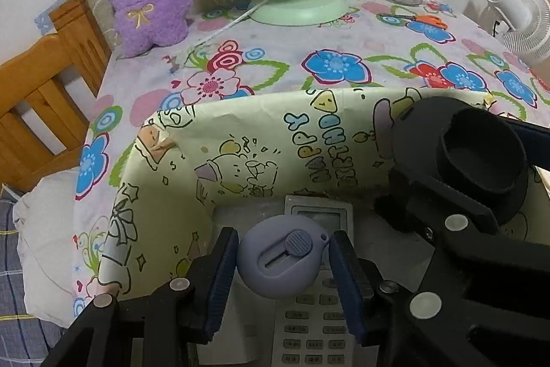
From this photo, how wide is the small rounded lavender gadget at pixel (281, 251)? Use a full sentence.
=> To grasp the small rounded lavender gadget at pixel (281, 251), the gripper must open about 0.038 m.
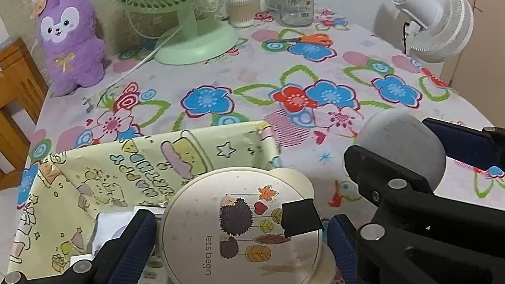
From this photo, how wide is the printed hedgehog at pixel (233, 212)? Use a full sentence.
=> To grasp the printed hedgehog at pixel (233, 212), the gripper must open about 0.015 m.
